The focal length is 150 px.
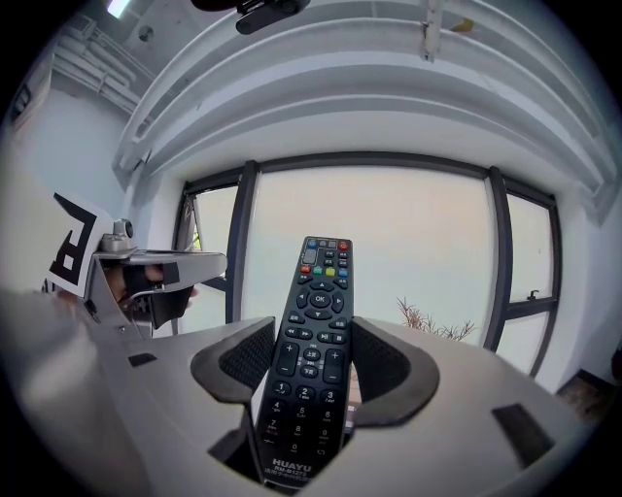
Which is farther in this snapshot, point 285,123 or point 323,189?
point 323,189

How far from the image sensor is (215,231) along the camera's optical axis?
113.5 centimetres

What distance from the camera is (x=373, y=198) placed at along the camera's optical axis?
762 millimetres

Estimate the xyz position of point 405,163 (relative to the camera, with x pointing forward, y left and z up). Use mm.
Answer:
(695, -543, 486)

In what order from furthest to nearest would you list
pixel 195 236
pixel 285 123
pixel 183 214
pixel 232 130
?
pixel 195 236 → pixel 183 214 → pixel 232 130 → pixel 285 123

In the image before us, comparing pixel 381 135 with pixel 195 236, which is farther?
pixel 195 236

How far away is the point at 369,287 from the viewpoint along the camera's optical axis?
2.370 feet

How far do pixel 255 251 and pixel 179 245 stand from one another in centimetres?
103.1

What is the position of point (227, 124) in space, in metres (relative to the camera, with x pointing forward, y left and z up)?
(0.721, 0.555, 0.813)

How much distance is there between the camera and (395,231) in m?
0.714

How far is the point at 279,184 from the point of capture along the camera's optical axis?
93.9cm

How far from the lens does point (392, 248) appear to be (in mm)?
711

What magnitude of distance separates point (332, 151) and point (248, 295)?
1.073 metres

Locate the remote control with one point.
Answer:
(316, 330)

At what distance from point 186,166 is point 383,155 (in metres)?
1.478

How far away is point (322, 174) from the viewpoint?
0.863 m

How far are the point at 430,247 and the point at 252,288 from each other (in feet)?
3.580

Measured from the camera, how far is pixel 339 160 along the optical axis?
2.602ft
